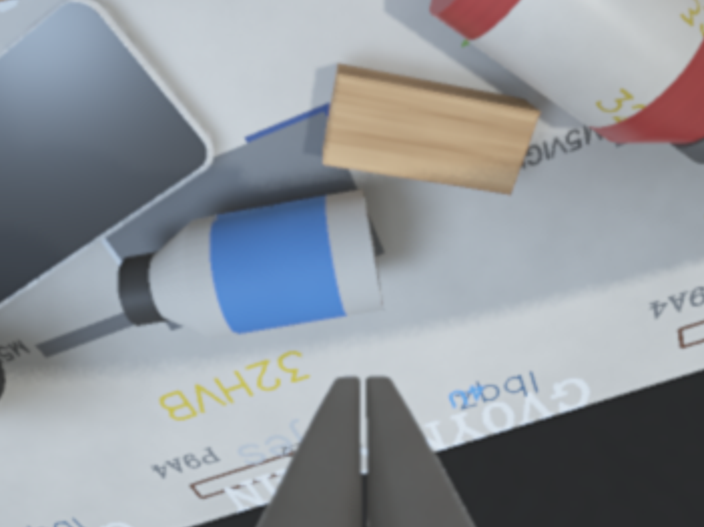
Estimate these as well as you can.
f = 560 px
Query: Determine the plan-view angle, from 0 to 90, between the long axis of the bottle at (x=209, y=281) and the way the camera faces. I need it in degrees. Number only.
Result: 84
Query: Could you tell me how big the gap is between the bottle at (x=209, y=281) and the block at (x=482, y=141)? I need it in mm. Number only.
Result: 8
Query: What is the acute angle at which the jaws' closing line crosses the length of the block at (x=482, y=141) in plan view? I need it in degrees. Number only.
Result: 12
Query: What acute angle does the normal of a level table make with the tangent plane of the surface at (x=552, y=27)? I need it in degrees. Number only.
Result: 68
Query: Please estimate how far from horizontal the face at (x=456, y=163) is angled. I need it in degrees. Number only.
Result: 0
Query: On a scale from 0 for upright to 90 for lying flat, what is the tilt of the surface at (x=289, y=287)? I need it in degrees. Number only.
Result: 81
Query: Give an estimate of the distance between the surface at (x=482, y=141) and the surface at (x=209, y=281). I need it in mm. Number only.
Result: 116
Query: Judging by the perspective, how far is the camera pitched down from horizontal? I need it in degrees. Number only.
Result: 59
